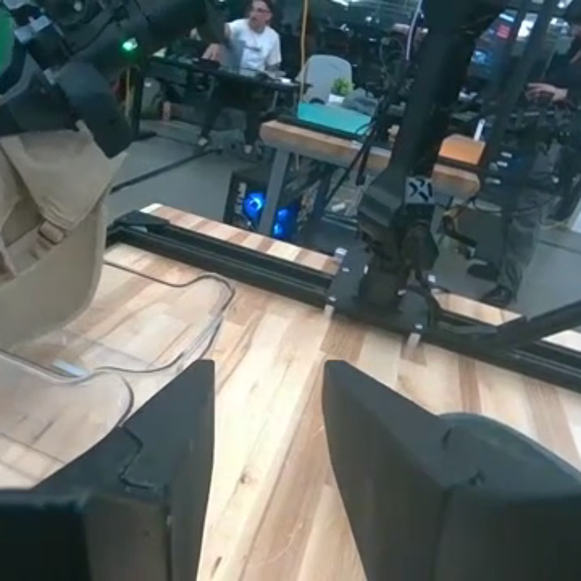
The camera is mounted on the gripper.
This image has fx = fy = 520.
The beige hat @ (15, 276) sits on which side of the fingers, left or right?
Left
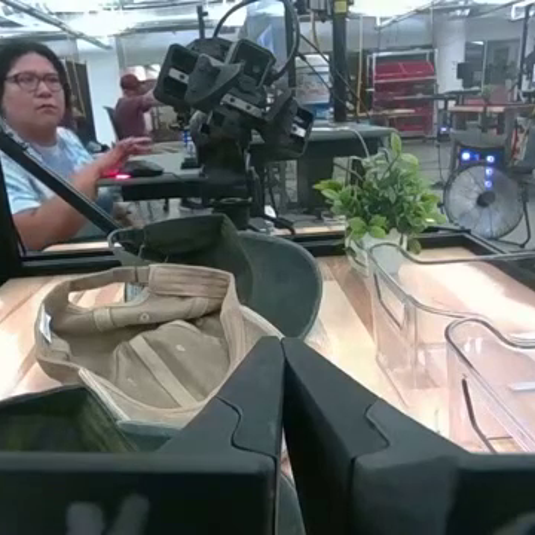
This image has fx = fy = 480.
The tan hat @ (153, 348) sits on which side of the fingers, left or right?
Left
